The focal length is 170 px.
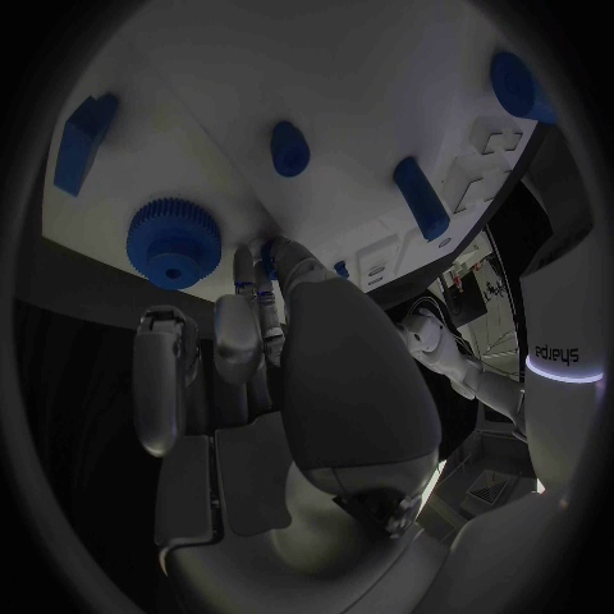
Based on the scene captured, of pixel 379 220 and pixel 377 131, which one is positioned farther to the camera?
pixel 379 220

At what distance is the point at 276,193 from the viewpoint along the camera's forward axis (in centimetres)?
7.8

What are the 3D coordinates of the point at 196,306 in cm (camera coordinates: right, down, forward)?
(-12.5, 0.0, 17.8)

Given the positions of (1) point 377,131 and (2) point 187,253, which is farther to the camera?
(2) point 187,253

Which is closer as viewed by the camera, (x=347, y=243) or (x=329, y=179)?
(x=329, y=179)

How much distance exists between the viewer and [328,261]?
18.3 cm

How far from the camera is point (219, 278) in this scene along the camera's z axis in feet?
0.479

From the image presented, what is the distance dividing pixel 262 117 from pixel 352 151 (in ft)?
0.142

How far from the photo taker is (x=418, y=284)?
44.7 centimetres

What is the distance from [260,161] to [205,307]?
0.168 meters

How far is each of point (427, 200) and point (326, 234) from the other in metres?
0.070

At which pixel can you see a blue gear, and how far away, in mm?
(173, 238), 75 mm

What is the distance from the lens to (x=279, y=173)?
2.12 inches

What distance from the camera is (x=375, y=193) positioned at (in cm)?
9.3

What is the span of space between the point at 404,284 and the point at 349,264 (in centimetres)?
27.2

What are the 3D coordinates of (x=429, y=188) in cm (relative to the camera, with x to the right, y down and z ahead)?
(6.7, -5.0, 6.8)

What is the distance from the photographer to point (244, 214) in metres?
0.099

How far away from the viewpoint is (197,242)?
0.086 m
